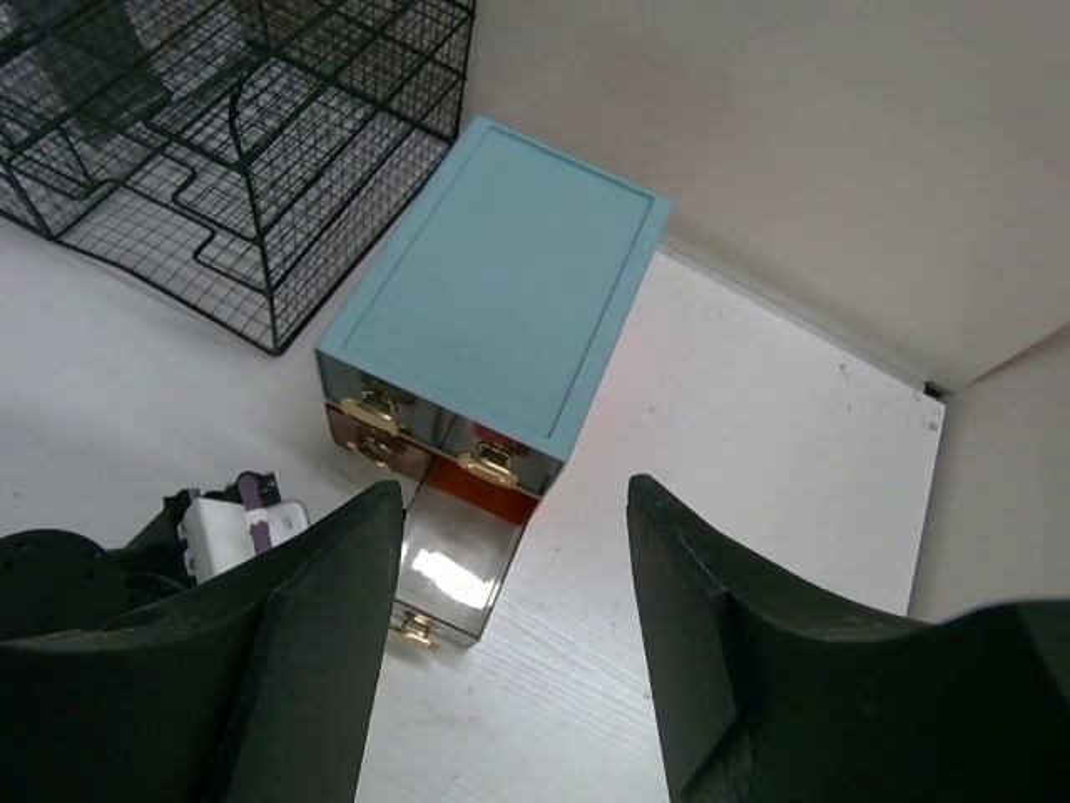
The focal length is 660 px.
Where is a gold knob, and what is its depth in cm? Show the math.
Position in the image: (492, 460)
Edge pixels: (470, 453), (516, 474)
Span in pixels = √((516 - 470)² + (474 - 453)²) = 51 px
Real span ≈ 3.1 cm
Depth = focal length · real span / span in pixels = 660 · 3.1 / 51 = 40.1 cm
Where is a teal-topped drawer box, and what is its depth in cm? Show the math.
Position in the image: (465, 352)
Edge pixels: (336, 318), (576, 437)
Span in pixels = √((576 - 336)² + (437 - 318)²) = 268 px
Real span ≈ 15.9 cm
Depth = focal length · real span / span in pixels = 660 · 15.9 / 268 = 39.2 cm
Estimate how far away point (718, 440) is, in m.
0.581
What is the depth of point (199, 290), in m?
0.546
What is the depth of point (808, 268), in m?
0.633
